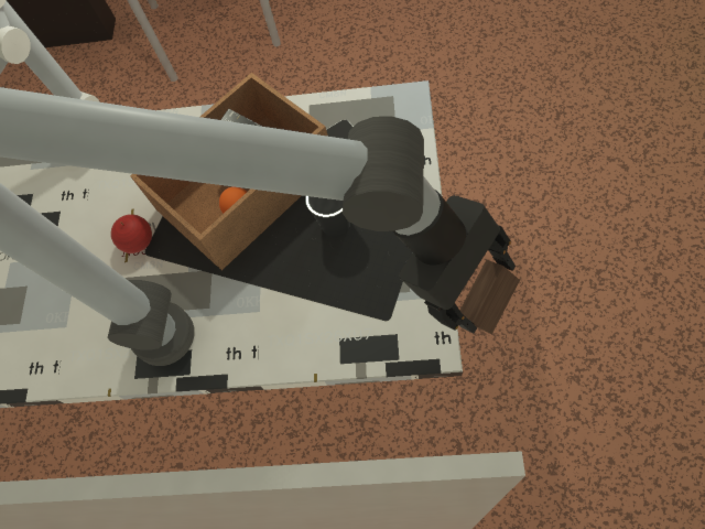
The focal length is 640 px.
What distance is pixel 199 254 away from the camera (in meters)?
1.189

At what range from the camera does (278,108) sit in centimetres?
121.9

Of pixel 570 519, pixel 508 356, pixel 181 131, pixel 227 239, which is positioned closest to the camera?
pixel 181 131

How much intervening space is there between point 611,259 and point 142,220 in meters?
1.245

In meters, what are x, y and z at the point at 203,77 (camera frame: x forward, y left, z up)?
(2.211, 0.519, 0.649)

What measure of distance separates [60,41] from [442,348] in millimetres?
2010

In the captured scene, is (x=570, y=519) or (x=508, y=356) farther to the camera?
(x=508, y=356)

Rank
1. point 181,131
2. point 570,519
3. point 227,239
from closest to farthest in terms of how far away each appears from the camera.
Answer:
point 181,131
point 227,239
point 570,519

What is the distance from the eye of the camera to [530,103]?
2.006 metres

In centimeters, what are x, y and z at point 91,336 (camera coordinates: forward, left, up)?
(114.3, 46.8, -13.0)

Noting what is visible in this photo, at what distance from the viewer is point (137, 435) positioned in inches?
66.68

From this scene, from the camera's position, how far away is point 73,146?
0.578 m

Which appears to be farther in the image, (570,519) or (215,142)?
(570,519)

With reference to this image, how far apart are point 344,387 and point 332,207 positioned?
66.7 centimetres

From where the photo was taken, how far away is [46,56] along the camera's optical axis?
3.592 feet

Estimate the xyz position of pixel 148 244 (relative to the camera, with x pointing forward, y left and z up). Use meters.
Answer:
(1.186, 0.381, 0.038)

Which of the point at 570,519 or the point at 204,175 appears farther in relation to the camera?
the point at 570,519

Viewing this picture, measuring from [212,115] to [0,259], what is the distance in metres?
0.503

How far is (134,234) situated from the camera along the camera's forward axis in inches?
45.45

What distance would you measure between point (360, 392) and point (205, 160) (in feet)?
3.832

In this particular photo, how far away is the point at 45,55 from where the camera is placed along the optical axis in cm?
109.2

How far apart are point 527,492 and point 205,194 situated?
102.1 centimetres

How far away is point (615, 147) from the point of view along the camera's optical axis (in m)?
1.903
